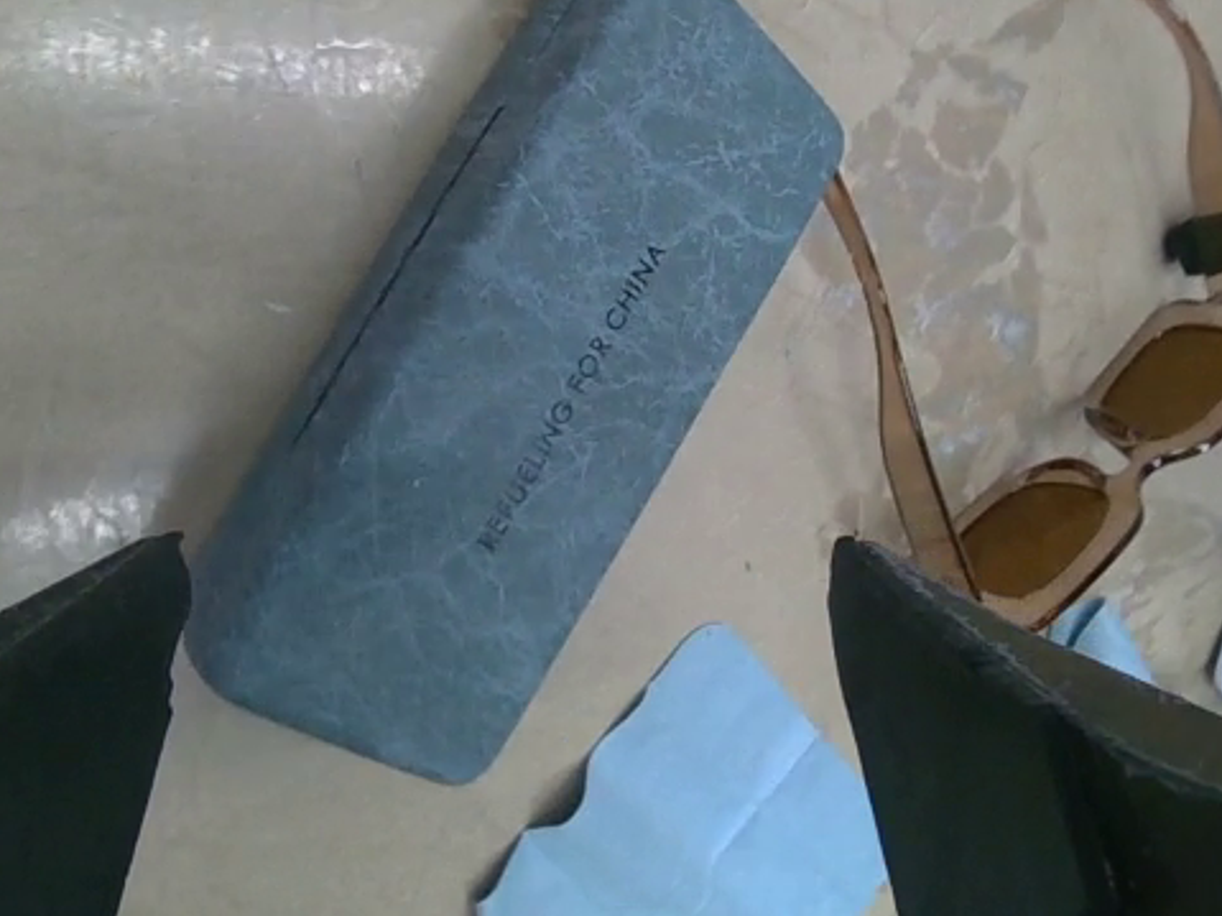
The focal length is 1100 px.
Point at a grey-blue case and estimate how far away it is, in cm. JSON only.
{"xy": [409, 552], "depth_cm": 19.8}
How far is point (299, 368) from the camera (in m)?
0.216
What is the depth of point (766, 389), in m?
0.281
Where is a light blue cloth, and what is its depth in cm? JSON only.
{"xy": [702, 884], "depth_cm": 30.5}
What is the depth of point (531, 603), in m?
0.214
